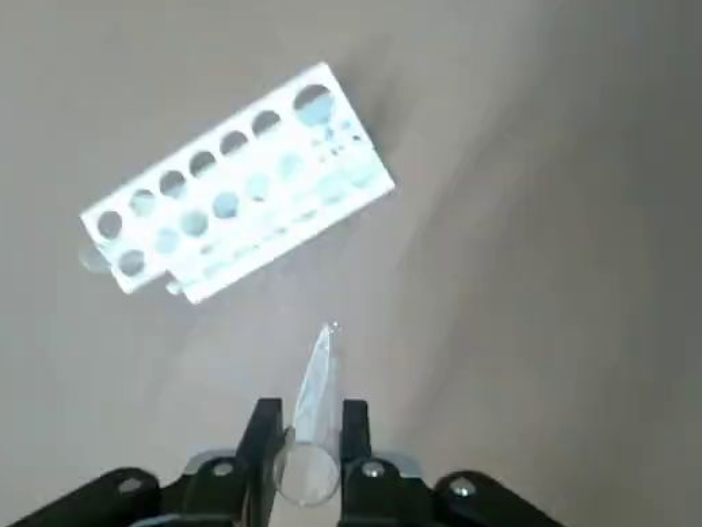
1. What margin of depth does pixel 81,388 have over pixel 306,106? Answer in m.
About 0.144 m
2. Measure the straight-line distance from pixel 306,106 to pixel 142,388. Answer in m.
About 0.326 m
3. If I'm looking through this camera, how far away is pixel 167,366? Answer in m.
About 0.512 m
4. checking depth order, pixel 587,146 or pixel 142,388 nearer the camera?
Pixel 587,146
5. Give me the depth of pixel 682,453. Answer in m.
About 0.472 m
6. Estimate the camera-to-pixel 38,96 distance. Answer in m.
About 0.489 m
